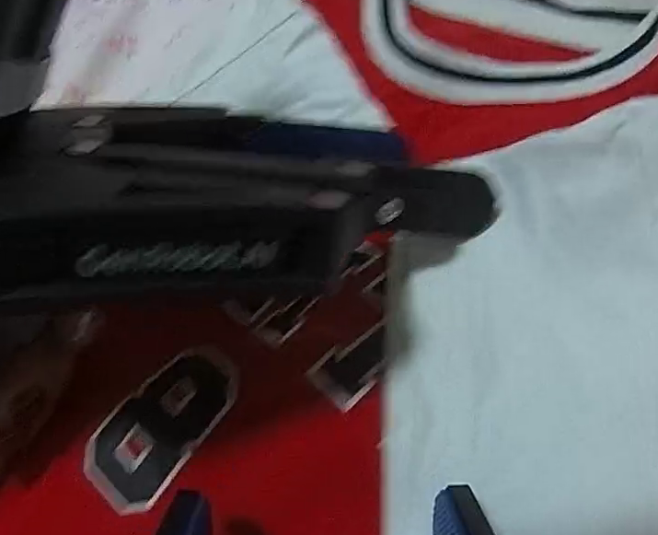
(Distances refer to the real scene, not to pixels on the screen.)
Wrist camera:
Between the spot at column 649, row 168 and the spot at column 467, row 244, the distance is 0.05 meters.
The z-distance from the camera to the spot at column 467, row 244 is 0.15 meters.
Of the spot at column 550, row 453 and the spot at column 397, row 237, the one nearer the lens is the spot at column 550, row 453.
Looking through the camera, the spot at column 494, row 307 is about 0.14 meters away.
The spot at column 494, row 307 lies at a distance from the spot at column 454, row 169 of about 0.04 meters.
